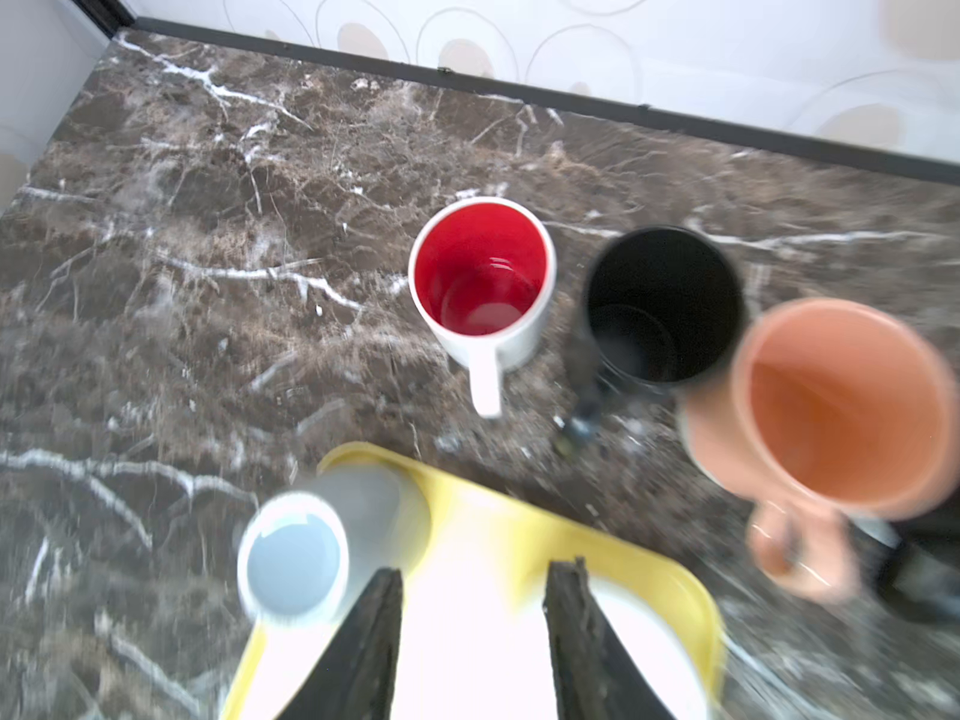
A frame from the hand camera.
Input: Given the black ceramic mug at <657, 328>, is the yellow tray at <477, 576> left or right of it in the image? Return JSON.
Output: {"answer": "left"}
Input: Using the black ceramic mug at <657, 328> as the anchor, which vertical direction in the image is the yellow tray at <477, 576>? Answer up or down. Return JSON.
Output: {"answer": "down"}
